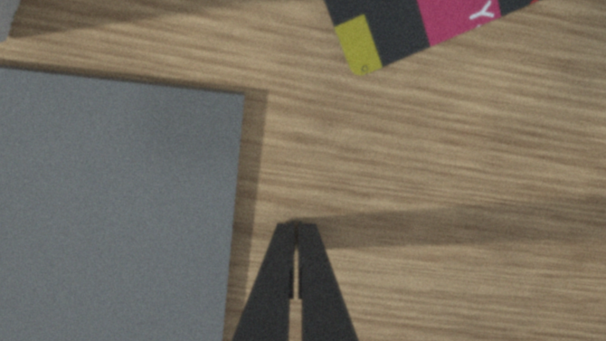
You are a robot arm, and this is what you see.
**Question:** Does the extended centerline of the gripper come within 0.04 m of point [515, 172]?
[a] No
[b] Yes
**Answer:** [a]

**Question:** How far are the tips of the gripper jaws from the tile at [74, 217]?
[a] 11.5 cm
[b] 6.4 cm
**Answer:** [b]

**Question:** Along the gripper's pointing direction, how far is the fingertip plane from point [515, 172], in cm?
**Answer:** 0.5 cm

